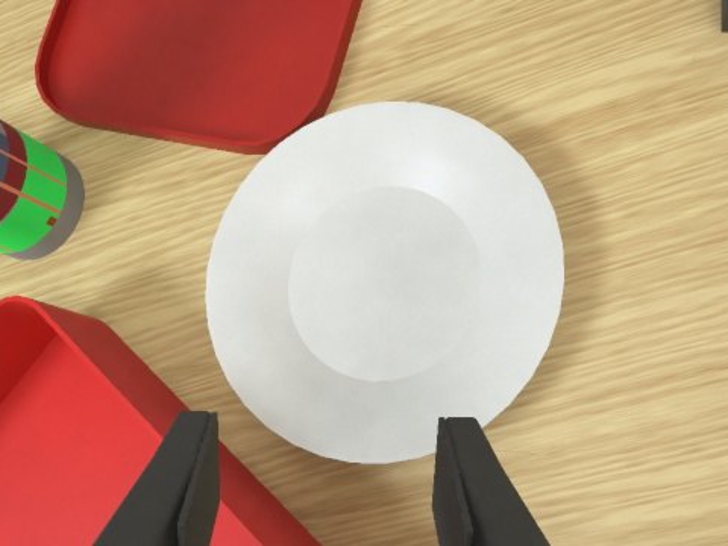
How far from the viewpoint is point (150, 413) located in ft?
1.05

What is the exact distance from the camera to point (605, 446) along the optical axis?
1.008 feet

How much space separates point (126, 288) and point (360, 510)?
0.16 meters

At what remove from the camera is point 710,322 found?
307 millimetres

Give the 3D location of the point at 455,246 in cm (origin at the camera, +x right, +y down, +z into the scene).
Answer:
(3.9, -1.1, 34.0)

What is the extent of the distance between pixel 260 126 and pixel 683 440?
23.3 centimetres

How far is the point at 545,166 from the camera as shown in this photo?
34.1 cm

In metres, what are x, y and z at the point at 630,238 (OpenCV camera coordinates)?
(0.108, -0.014, 0.323)

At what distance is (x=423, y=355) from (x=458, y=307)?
25 mm

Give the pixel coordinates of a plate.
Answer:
(384, 281)

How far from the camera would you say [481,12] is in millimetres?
367

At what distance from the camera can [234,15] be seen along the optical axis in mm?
405

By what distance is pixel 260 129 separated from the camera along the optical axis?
0.38 meters

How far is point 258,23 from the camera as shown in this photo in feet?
1.31
